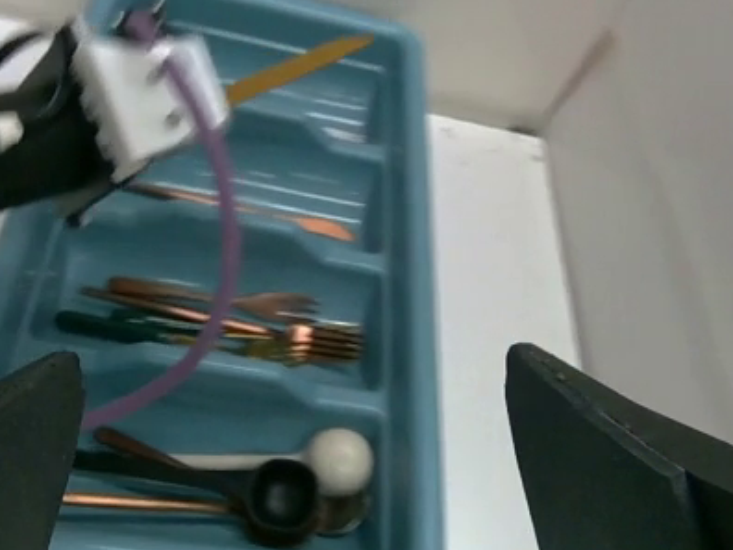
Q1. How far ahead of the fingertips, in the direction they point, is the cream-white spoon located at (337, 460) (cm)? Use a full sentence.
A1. In the gripper's forward direction, the gap from the tips to the cream-white spoon located at (337, 460) measures 12.9 cm.

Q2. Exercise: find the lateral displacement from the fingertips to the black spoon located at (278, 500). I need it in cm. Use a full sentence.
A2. Taken left-right from the claw, the black spoon located at (278, 500) is located 2.0 cm left.

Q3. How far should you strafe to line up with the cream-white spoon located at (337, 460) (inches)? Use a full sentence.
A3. Measured sideways from the fingers, the position of the cream-white spoon located at (337, 460) is 0.7 in right.

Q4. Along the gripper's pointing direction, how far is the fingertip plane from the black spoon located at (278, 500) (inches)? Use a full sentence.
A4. In the pointing direction, the distance still to close between the jaws and the black spoon located at (278, 500) is 4.1 in.

